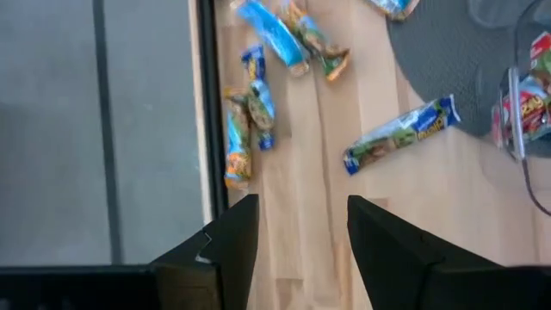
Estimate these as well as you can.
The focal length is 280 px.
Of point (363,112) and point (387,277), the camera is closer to point (387,277).
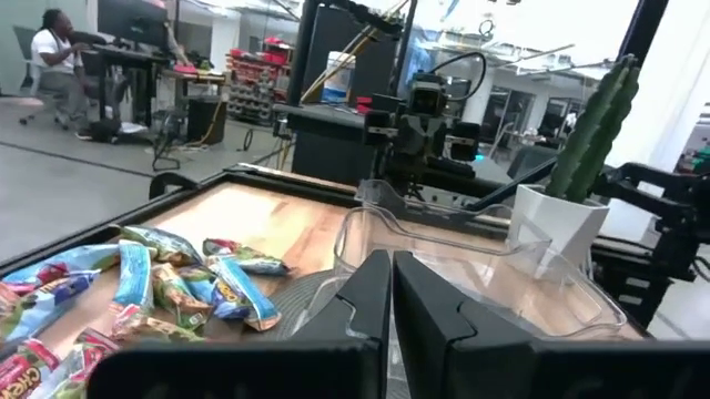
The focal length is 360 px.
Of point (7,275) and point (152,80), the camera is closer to point (7,275).
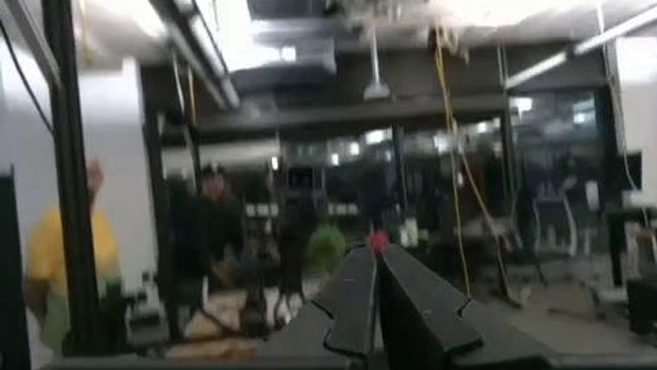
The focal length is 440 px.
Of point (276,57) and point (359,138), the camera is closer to point (276,57).
